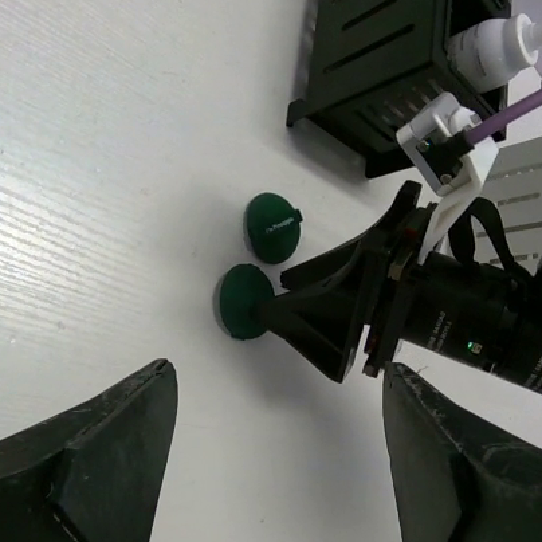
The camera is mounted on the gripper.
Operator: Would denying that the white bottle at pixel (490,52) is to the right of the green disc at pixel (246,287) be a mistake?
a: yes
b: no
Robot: a
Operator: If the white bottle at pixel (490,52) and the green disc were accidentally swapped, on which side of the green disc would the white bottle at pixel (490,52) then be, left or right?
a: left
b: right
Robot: a
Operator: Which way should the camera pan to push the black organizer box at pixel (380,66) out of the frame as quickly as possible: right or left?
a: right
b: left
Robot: b
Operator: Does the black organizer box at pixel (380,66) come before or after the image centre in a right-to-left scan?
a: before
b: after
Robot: a
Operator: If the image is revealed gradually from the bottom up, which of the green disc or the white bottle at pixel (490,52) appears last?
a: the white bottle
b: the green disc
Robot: a
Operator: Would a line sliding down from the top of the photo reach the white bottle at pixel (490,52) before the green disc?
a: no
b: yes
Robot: b
